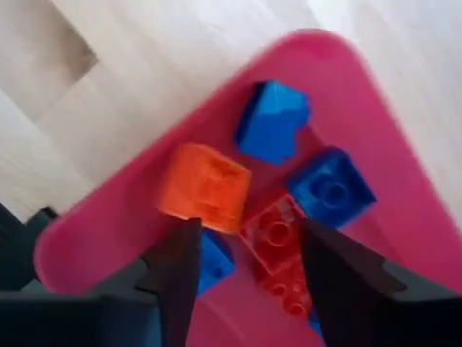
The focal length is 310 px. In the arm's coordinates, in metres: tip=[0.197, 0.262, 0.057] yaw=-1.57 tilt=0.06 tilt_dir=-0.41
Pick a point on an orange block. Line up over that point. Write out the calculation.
Orange block: pixel (204, 188)
Spot straight below the gripper: (238, 176)
Error right in the picture ≈ -0.017 m
Error up in the picture ≈ 0.007 m (measured in the arm's xy plane; from this camera angle, the point appears below the landing spot)
Picture right, in the arm's axes = (cos(yaw), sin(yaw)) = (cos(-1.57), sin(-1.57)) = (0.001, -1.000)
Picture up, in the arm's axes = (-sin(yaw), cos(yaw)) = (1.000, 0.001)
Move = error right · picture right + error up · picture up = -0.017 · (0.001, -1.000) + 0.007 · (1.000, 0.001) = (0.007, 0.017) m
Target = tip + move = (0.197, 0.262) + (0.007, 0.017) = (0.204, 0.279) m
Length of the move = √(0.007² + 0.017²) = 0.018 m
Lined up to begin with (within 0.02 m)? 0.018 < 0.02, so yes
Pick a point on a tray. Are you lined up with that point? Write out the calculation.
Tray: pixel (394, 165)
Spot straight below the gripper: (238, 176)
Error right in the picture ≈ 0.085 m
Error up in the picture ≈ 0.005 m
Picture right, in the arm's axes = (cos(yaw), sin(yaw)) = (cos(-1.57), sin(-1.57)) = (0.001, -1.000)
Picture up, in the arm's axes = (-sin(yaw), cos(yaw)) = (1.000, 0.001)
Move = error right · picture right + error up · picture up = 0.085 · (0.001, -1.000) + 0.005 · (1.000, 0.001) = (0.005, -0.085) m
Target = tip + move = (0.197, 0.262) + (0.005, -0.085) = (0.202, 0.177) m
Length of the move = √(0.005² + (-0.085)²) = 0.085 m
Lined up (within 0.02 m)? 0.085 ≥ 0.02, so no
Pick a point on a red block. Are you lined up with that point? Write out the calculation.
Red block: pixel (275, 236)
Spot straight below the gripper: (238, 176)
Error right in the picture ≈ 0.018 m
Error up in the picture ≈ -0.028 m
Picture right, in the arm's axes = (cos(yaw), sin(yaw)) = (cos(-1.57), sin(-1.57)) = (0.001, -1.000)
Picture up, in the arm's axes = (-sin(yaw), cos(yaw)) = (1.000, 0.001)
Move = error right · picture right + error up · picture up = 0.018 · (0.001, -1.000) + (-0.028) · (1.000, 0.001) = (-0.028, -0.018) m
Target = tip + move = (0.197, 0.262) + (-0.028, -0.018) = (0.169, 0.244) m
Length of the move = √((-0.028)² + (-0.018)²) = 0.033 m
Lined up (within 0.02 m)? 0.033 ≥ 0.02, so no
